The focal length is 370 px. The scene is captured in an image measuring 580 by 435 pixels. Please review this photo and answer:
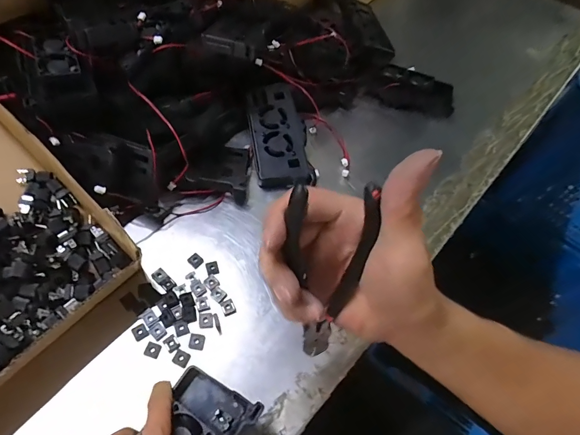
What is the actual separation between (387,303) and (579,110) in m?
1.073

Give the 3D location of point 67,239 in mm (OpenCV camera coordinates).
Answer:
(-210, 20, 332)

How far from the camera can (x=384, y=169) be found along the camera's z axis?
0.497m

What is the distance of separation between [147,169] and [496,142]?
0.448m

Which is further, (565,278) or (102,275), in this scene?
(565,278)

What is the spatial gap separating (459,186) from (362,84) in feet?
0.667

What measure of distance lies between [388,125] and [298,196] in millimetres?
371

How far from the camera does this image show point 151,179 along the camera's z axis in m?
0.389

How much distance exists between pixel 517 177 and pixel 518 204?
0.241 feet

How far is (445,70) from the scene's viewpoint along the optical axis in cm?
89.7

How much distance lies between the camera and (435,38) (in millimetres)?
891

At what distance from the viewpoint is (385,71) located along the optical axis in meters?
0.560

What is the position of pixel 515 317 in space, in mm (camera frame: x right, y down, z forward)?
(625, 281, 1113)

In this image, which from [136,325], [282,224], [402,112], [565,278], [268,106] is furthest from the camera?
[565,278]

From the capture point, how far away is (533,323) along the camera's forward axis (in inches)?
42.89

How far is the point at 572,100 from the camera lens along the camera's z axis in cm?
100.6

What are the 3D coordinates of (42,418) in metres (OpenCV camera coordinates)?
(-0.207, 0.169, 0.293)

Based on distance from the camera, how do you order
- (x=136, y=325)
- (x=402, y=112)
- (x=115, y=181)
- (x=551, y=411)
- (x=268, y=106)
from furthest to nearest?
(x=402, y=112), (x=268, y=106), (x=115, y=181), (x=136, y=325), (x=551, y=411)

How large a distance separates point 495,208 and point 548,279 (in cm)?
24.9

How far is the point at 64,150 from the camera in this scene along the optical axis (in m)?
0.365

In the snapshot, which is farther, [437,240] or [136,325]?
[437,240]

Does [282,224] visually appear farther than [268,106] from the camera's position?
No

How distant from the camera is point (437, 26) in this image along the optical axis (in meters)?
0.876
